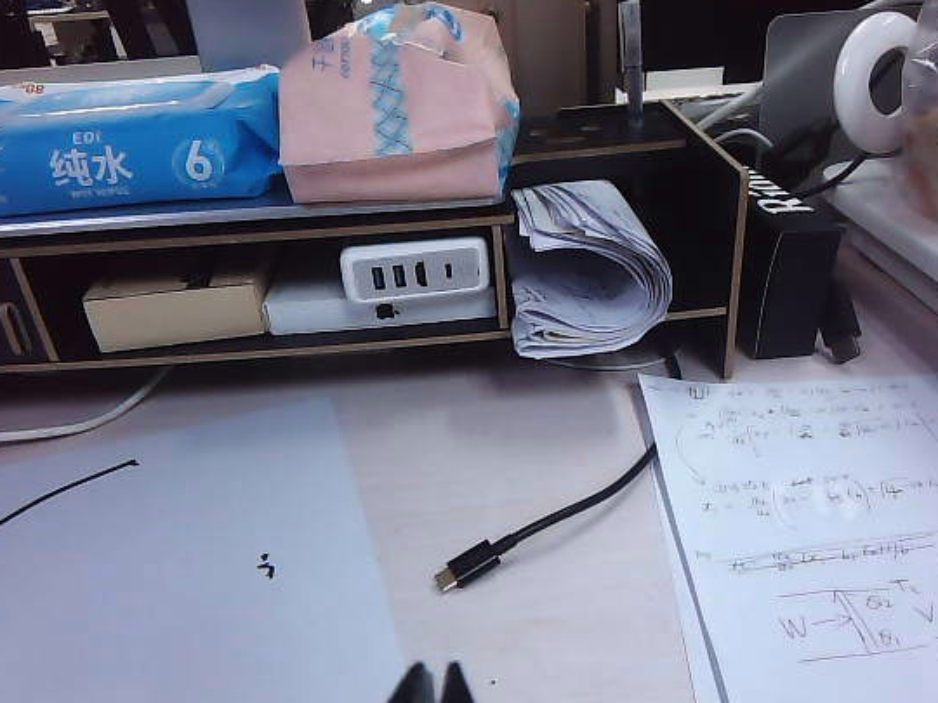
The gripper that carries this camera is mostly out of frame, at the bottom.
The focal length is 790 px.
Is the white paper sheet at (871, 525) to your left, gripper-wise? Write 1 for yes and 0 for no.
0
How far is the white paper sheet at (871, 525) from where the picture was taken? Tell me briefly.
About 341 mm from the camera.
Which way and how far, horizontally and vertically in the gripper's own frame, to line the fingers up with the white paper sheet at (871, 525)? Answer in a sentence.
You'd move 157 mm to the right and 154 mm down.
